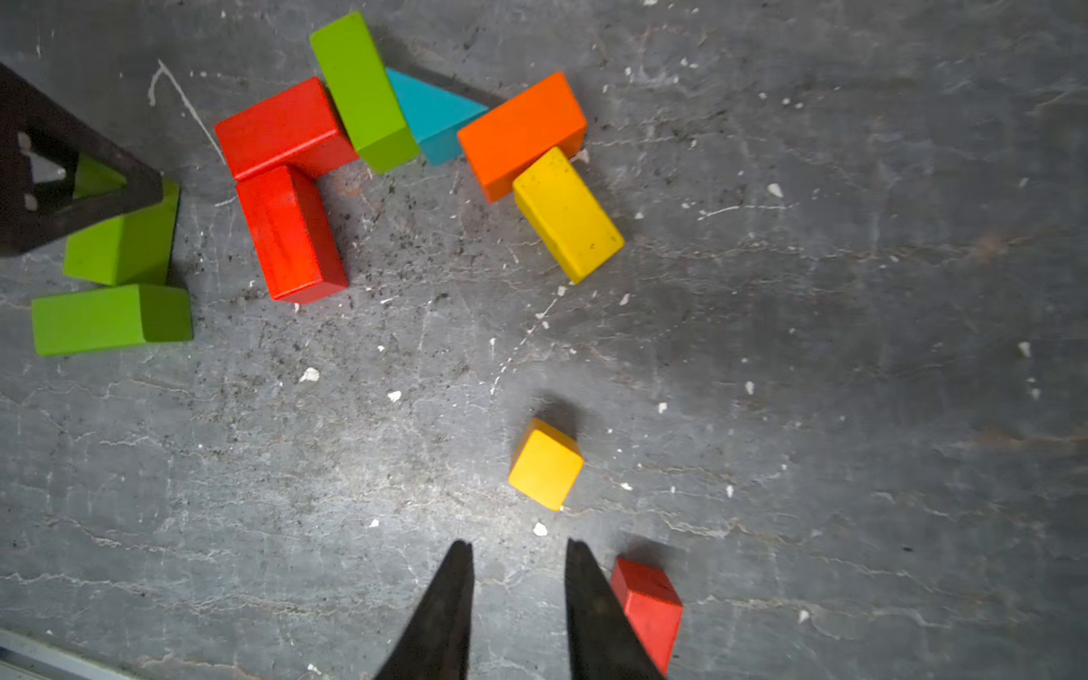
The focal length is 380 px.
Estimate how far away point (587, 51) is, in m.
0.216
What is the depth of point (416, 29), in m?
0.219
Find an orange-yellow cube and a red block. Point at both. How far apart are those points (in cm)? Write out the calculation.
Orange-yellow cube: pixel (545, 468), depth ≈ 19.1 cm
Red block: pixel (277, 196), depth ≈ 19.4 cm
Difference in the image plane ≈ 18.7 cm
Depth difference = 19.4 − 19.1 = 0.3 cm
Distance = √(difference in the image plane² + depth difference²) = √(18.7² + 0.3²) = 18.7 cm
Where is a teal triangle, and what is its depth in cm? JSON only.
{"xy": [440, 111], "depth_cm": 19.0}
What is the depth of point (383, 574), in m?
0.226
